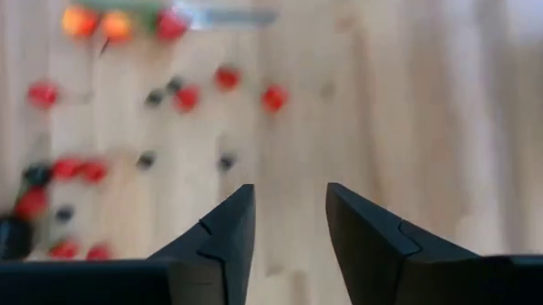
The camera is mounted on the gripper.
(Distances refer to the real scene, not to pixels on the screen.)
What's the spatial distance between the spot at pixel 155,113 and the spot at pixel 257,109? Roughly is fine. Write numbers in words.
eleven centimetres
What is the distance between the camera and the spot at pixel 89,72? Roughly is fine. Write numbers in words.
thirty-two centimetres
How far away from the viewer does the spot at pixel 12,137 sit? Roughly is fine. Write numbers in words.
thirty-one centimetres
Please verify whether the lens is less than 45 centimetres from the spot at pixel 155,113. True or false?
true
Along the viewing direction, how far away is the spot at pixel 166,151? Roughly is fine. Write numbers in words.
thirty-two centimetres
I'd like the distance from the camera to the spot at pixel 257,109. Roughly is fine. Write numbers in words.
thirty-three centimetres
